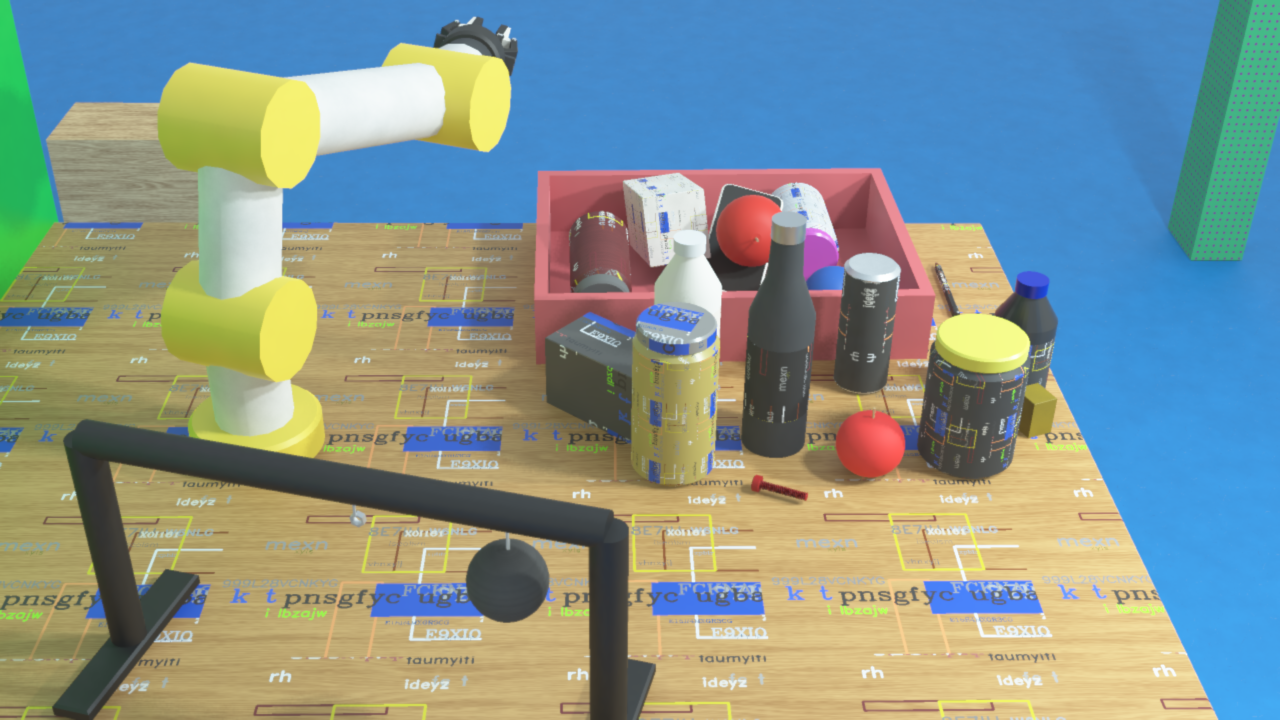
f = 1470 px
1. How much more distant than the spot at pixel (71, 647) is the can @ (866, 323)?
The can @ (866, 323) sits 0.27 metres further back.
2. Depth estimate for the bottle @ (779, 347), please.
It's 1.29 metres away.
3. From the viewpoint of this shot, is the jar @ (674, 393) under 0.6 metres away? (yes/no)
No.
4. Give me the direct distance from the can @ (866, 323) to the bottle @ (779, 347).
It's about 0.14 metres.
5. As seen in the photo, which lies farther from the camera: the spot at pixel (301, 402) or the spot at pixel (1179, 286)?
The spot at pixel (1179, 286) is farther.
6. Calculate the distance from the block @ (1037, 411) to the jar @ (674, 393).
Roughly 0.36 metres in a straight line.
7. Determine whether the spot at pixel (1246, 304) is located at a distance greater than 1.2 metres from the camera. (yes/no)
Yes.
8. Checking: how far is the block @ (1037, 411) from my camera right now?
1.37 metres.
